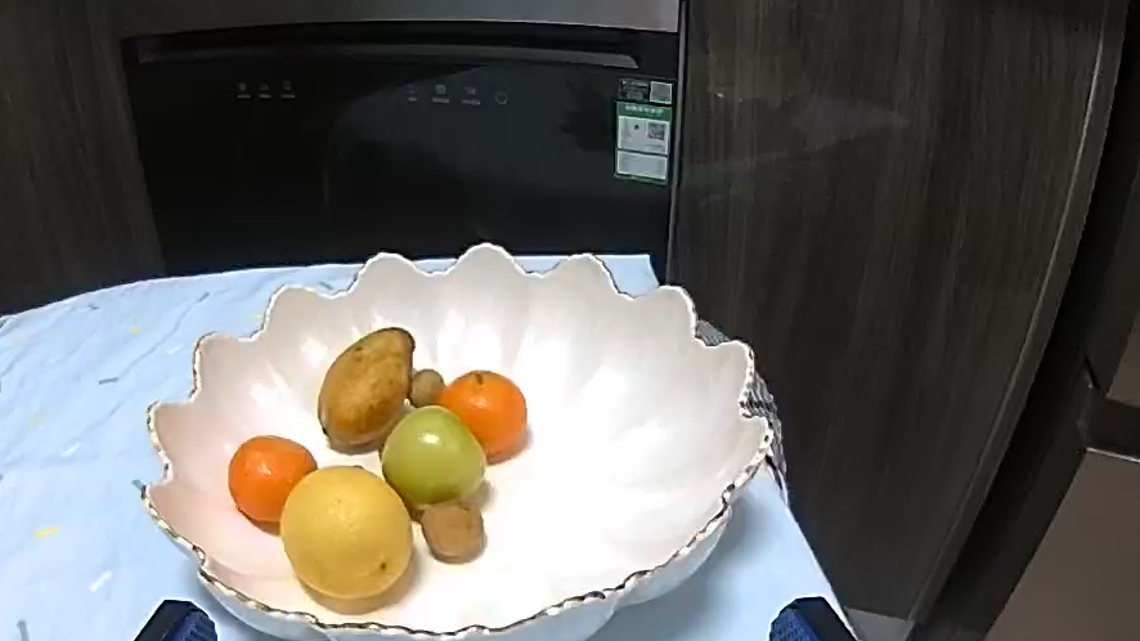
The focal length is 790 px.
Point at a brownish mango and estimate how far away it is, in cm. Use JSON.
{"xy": [366, 384], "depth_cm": 40.9}
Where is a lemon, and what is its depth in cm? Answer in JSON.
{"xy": [344, 538], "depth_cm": 30.7}
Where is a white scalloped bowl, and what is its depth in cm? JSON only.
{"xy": [607, 390], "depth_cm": 43.1}
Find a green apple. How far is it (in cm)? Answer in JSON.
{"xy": [431, 453], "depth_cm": 35.6}
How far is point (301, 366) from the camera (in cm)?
43.9
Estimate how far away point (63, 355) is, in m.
0.517
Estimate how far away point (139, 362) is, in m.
0.507
